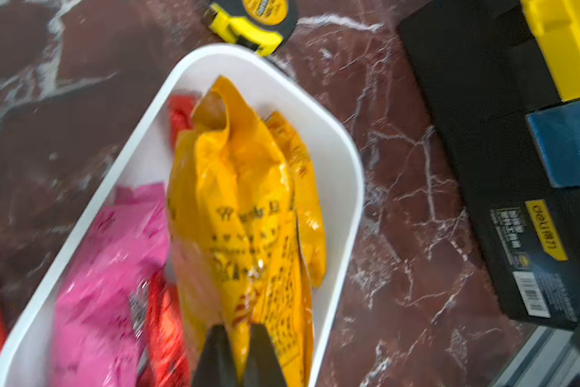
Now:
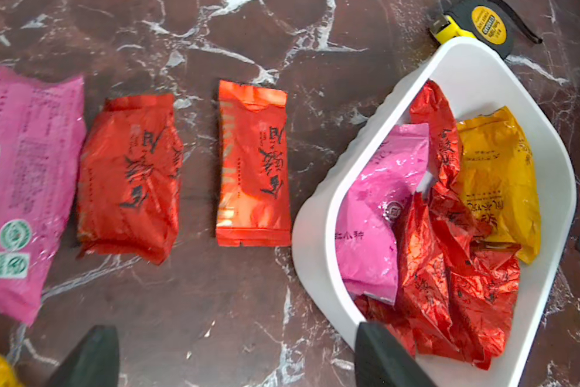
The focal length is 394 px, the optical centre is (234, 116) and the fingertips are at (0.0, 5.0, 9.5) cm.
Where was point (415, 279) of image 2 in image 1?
[168, 379]
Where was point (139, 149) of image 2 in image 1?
out of view
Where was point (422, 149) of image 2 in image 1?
[156, 218]
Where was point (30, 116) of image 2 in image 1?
out of view
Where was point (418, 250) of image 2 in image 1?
[162, 347]
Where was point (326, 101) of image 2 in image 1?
[62, 164]
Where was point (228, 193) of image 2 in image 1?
out of view
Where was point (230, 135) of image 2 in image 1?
out of view
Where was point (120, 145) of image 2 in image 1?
out of view
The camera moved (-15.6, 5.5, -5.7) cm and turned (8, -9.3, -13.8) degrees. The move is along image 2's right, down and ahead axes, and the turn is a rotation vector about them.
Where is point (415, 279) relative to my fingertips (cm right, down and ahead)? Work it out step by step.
Same point in image 1: (168, 379)
Lens distortion: small
Corrected for the turn = (168, 379) rotated by (-8, 9.3, 13.8) degrees = (156, 439)
Parallax in x = 156 - 415 = -259 px
Pixels from centre = 156 - 234 = -78 px
Depth = (focal length * move right - pixels from centre * move ahead) / parallax = (394 * (-15.6) - (-78) * (-5.7)) / (-259) = (-6146.4 - 444.6) / (-259) = -6591 / (-259) = 25.4 cm
Right of the camera: about 11.7 cm
Down from the camera: about 9.9 cm
Offset = (right, down, depth) - fingertips = (11.7, 9.9, 25.4) - (0.0, 5.0, 9.5) = (11.7, 4.9, 15.9) cm
Would closing now pinch that exact spot? no
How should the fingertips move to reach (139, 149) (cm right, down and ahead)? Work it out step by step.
Same point in image 1: out of view, so can't triangulate
Depth: about 23.0 cm
Right of the camera = (x - centre x) * depth / focal length = (139 - 234) * 23.0 / 394 = -5.5 cm
Down from the camera = (y - centre y) * depth / focal length = (149 - 116) * 23.0 / 394 = 1.9 cm
Offset = (right, down, depth) - fingertips = (-5.5, 1.9, 23.0) - (0.0, 5.0, 9.5) = (-5.5, -3.1, 13.5) cm
Would closing now pinch that exact spot? no
